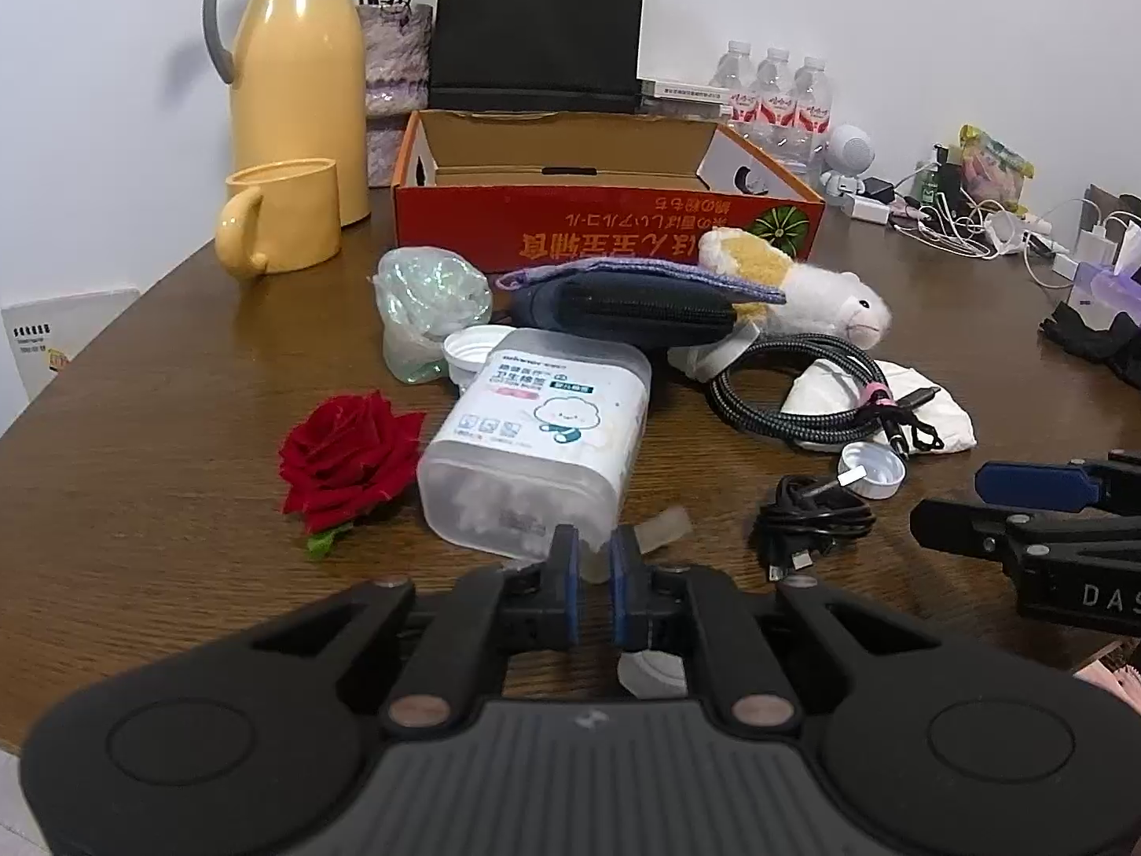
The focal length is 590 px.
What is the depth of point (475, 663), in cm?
6.9
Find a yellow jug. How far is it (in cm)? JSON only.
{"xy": [293, 73], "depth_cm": 40.2}
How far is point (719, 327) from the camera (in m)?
0.221
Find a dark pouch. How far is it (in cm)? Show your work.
Location: (647, 311)
Endpoints: (618, 340), (629, 273)
Apparent size = √((629 − 618)² + (340 − 273)²) = 68 px
True size ≈ 2.5 cm
Depth = focal length × true size / apparent size = 590 × 2.5 / 68 = 21.7 cm
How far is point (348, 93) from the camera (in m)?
0.453
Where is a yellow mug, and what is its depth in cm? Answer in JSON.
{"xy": [280, 215], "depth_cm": 37.8}
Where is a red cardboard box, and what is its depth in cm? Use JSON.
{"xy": [503, 190], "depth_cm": 36.6}
